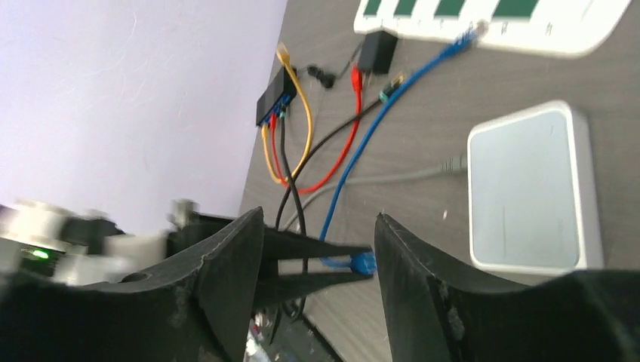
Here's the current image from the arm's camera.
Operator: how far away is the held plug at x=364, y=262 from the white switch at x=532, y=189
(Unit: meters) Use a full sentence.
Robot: The actual distance between the white switch at x=532, y=189 and the held plug at x=364, y=262 is close to 0.116 meters.
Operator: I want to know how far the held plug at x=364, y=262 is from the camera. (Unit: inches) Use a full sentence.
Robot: From the viewpoint of this photo, the held plug at x=364, y=262 is 8.5 inches away.
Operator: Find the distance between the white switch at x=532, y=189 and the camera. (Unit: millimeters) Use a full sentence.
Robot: Looking through the camera, the white switch at x=532, y=189 is about 202 millimeters away.
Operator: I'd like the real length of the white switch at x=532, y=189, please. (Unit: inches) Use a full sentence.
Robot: The actual length of the white switch at x=532, y=189 is close to 4.2 inches.
